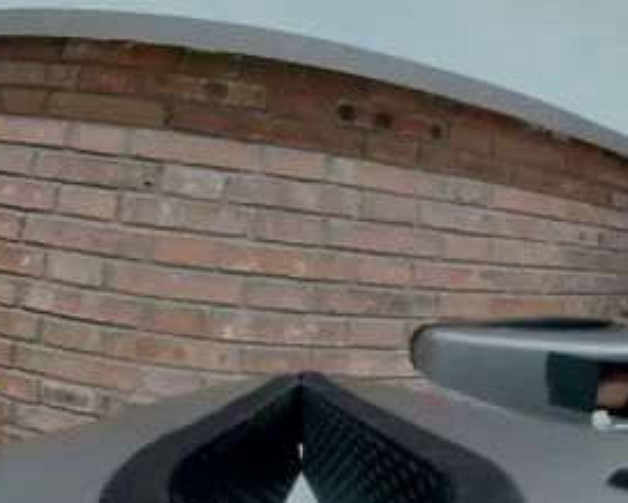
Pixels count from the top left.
Could you estimate how far the spot at pixel (393, 312) is from the camera? -> 0.650 m from the camera.
Tell me how far into the scene the spot at pixel (495, 81) sits, measured from the camera. -> Its depth is about 0.533 m.
Is it more than 1.6 m from the camera to the spot at pixel (527, 275)? Yes or no? -> no
